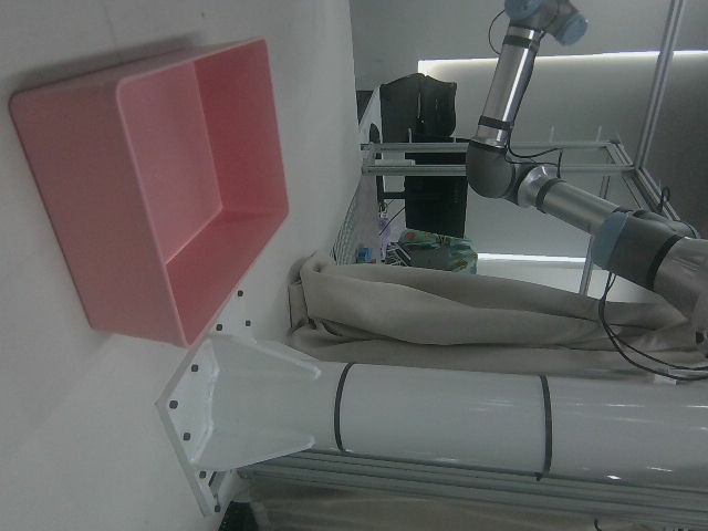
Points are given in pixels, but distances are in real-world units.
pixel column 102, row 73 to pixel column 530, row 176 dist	106.1 centimetres
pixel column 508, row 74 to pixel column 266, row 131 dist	74.1 centimetres
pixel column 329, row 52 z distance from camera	132.4 centimetres
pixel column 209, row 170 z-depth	70.4 centimetres
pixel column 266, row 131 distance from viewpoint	67.7 centimetres
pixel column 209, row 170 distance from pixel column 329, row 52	76.0 centimetres
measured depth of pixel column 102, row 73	43.5 centimetres
